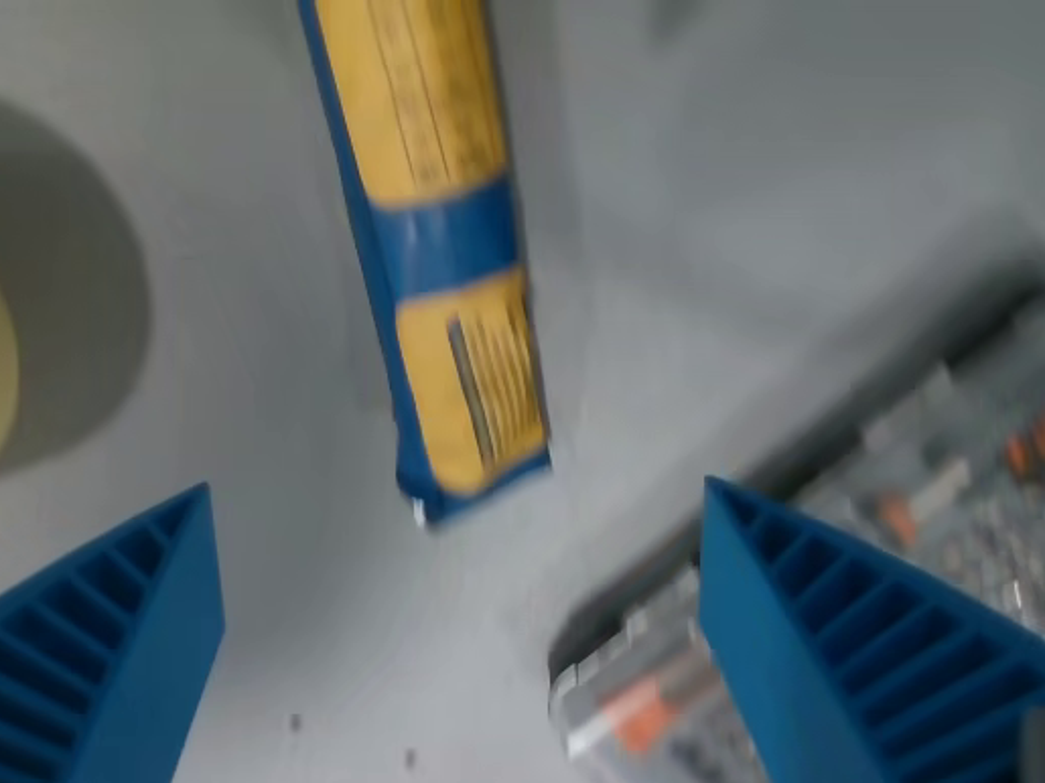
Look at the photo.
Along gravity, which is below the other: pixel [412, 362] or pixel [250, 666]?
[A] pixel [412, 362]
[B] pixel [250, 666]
B
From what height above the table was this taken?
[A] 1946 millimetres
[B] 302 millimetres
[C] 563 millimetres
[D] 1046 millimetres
B
